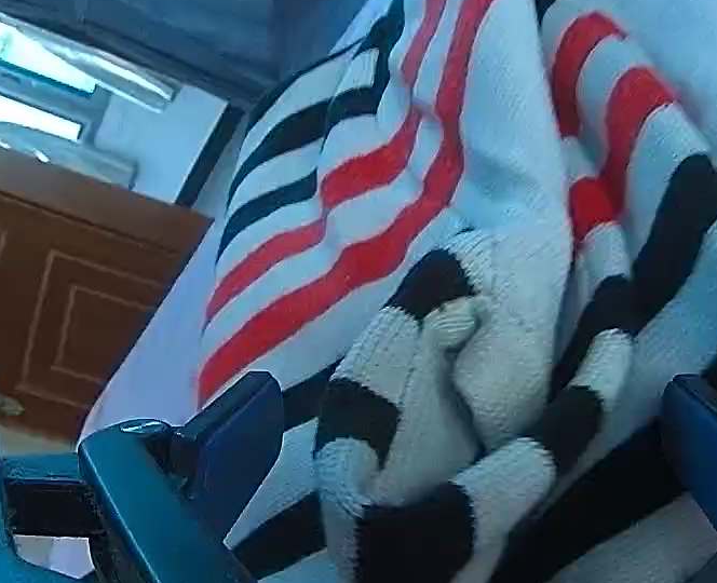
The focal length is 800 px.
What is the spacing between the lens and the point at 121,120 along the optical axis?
12.161ft

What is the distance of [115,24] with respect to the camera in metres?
1.800

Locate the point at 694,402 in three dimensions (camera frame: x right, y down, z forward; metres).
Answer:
(0.049, 0.017, 0.109)

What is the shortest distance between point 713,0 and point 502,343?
10.1cm

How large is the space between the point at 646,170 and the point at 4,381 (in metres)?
2.325

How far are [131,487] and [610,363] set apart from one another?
0.093 metres

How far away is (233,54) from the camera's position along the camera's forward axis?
1.888 metres

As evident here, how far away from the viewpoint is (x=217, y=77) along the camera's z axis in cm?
192.1

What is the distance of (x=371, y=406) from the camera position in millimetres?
139

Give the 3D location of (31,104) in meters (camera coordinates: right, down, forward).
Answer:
(-1.658, -0.882, 3.700)

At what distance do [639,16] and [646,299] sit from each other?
80 millimetres

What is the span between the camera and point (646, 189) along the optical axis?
0.520ft

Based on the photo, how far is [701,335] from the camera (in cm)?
13.4

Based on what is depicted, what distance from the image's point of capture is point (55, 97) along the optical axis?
12.213ft

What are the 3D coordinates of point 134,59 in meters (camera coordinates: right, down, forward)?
(-0.580, -0.568, 1.916)

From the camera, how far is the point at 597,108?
0.178 metres

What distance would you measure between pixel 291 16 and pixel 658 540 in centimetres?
167.3
